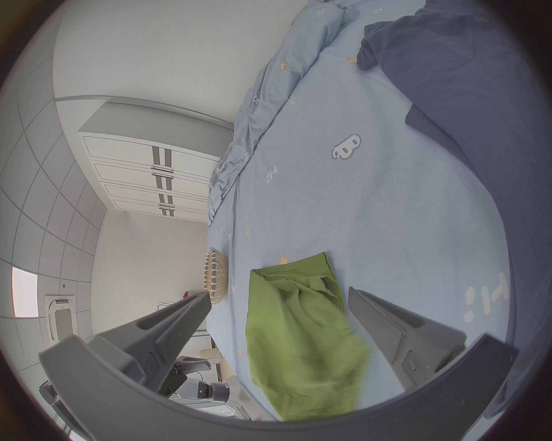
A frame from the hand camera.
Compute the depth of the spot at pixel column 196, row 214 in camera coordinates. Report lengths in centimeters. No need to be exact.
~224 centimeters
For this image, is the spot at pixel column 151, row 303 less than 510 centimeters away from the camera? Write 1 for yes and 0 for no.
1
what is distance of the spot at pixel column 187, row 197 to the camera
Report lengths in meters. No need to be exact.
~1.79 meters
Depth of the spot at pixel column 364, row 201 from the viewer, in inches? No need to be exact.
~7 inches
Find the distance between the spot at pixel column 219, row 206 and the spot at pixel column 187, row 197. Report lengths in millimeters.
~1116 millimeters
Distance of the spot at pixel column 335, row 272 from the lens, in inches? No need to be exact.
~8 inches
